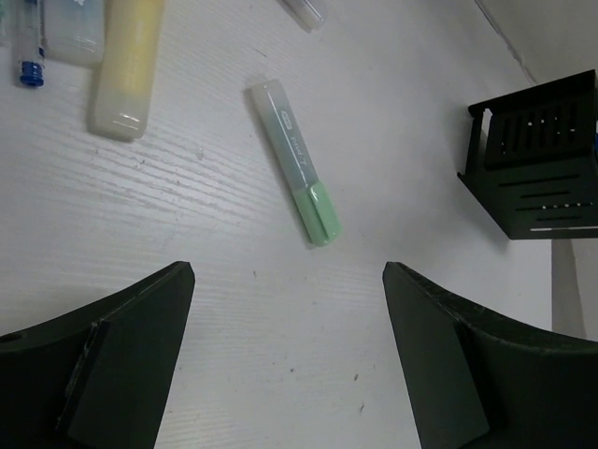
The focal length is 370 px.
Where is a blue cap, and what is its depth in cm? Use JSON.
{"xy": [32, 70], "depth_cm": 15.4}
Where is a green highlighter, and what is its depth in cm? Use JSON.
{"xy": [312, 200], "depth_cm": 25.0}
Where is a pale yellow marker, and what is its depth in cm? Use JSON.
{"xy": [121, 111], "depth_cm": 17.5}
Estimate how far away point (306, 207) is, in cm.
25.1
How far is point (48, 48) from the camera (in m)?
0.160
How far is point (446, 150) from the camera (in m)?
0.418
